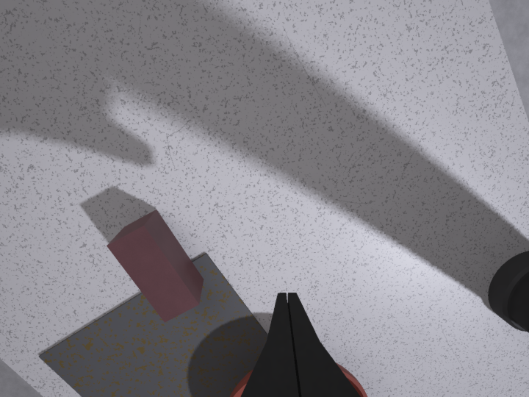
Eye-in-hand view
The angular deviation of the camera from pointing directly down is 17 deg.
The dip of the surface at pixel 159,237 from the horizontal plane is 90 deg.
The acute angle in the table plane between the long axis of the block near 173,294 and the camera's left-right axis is 62 deg.
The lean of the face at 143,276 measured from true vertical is 90 deg.
